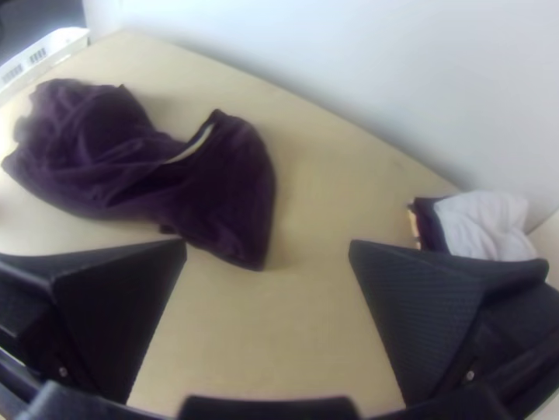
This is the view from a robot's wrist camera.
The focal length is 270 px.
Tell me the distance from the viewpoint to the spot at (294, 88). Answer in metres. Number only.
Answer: 0.715
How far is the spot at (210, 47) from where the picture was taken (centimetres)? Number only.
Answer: 75.4
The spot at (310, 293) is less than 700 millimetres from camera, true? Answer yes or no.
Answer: Yes.
